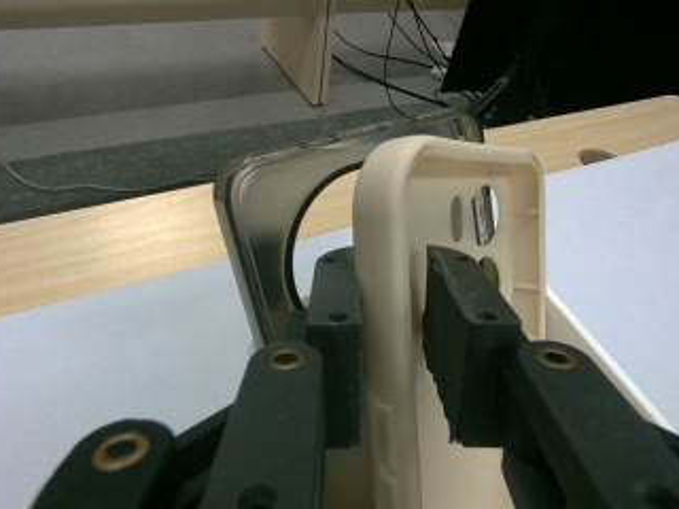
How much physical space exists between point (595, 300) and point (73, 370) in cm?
29.1

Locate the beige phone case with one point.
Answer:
(499,185)

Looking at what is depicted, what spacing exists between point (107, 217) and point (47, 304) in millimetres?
76

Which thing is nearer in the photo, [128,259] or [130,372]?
[130,372]

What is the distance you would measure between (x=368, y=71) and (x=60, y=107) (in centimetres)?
116.0

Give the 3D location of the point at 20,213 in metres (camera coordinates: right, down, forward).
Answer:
(-0.838, -0.109, 1.227)

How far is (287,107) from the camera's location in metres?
1.703

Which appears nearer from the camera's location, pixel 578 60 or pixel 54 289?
pixel 54 289

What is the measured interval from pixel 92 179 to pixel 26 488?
52.67 inches

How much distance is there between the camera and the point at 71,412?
0.662 ft

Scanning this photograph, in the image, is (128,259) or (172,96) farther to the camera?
(172,96)

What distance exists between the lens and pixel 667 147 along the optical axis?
0.424 metres

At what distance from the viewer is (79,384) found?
0.692 feet

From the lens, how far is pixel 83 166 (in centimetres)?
137.7

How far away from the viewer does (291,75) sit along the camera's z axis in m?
1.799

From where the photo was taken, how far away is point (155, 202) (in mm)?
334

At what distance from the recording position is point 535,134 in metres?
0.453

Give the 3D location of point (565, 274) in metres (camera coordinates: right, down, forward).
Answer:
(0.147, 0.013, 0.294)
